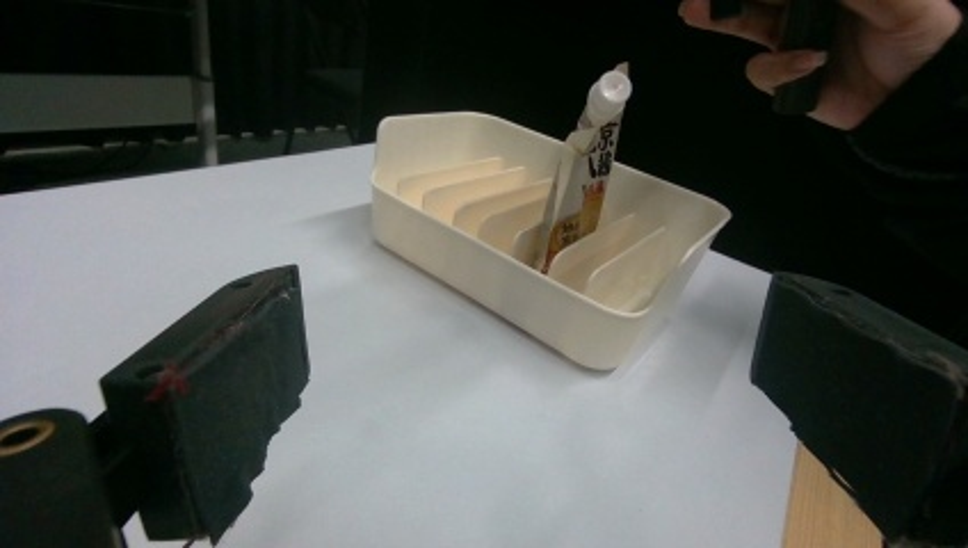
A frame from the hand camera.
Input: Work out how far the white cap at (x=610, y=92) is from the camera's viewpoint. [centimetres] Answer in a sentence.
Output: The white cap at (x=610, y=92) sits 26.1 centimetres from the camera.
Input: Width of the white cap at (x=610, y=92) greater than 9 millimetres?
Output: Yes
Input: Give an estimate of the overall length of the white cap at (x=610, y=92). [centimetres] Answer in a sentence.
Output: Measured along its longest side, the white cap at (x=610, y=92) is about 2.8 centimetres.
